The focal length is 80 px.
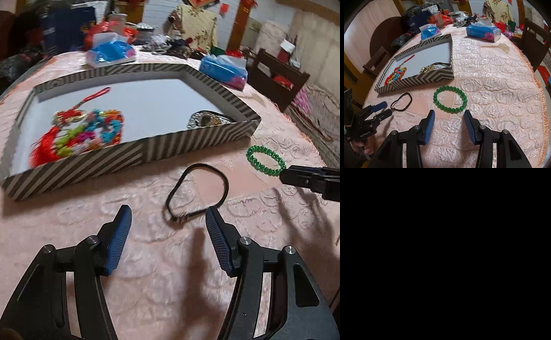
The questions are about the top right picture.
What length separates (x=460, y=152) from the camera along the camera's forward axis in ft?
0.322

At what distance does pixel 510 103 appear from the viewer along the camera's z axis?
0.114 metres

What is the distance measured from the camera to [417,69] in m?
0.251

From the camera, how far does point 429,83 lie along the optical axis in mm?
197

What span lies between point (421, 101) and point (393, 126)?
0.357 ft

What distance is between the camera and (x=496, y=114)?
0.114 metres

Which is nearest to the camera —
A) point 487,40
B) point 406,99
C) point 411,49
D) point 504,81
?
point 504,81

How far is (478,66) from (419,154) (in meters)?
0.202

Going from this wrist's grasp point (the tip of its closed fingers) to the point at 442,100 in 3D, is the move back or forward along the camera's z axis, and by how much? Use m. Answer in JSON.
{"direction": "forward", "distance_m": 0.031}

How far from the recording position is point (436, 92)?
17.4cm

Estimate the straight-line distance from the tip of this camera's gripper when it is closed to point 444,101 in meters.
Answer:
0.033

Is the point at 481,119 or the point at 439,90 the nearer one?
the point at 481,119

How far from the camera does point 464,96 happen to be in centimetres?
15.2

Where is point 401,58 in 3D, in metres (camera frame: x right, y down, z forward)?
(-0.268, -0.184, 0.369)

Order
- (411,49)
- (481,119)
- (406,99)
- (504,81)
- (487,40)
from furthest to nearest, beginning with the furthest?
(411,49) > (487,40) > (406,99) > (504,81) > (481,119)

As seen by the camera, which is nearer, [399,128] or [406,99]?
[399,128]

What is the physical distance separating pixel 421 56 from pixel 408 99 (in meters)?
0.197

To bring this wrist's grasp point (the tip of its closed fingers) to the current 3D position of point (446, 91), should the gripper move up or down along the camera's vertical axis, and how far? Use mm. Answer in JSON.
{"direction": "up", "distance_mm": 35}

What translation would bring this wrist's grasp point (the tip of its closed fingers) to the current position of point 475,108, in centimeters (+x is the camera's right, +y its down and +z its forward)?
(4.7, -0.5, 0.3)

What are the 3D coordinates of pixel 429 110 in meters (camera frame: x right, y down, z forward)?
(-0.038, 0.040, 0.156)

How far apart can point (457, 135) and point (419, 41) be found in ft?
2.011

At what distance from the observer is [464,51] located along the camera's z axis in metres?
0.237

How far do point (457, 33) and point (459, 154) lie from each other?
1.632 feet

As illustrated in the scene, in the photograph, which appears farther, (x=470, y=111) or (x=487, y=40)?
(x=487, y=40)

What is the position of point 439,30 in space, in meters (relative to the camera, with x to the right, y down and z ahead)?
(-0.056, -0.390, 0.407)

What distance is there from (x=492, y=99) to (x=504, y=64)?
4.51 inches

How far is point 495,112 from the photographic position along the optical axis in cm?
11.7
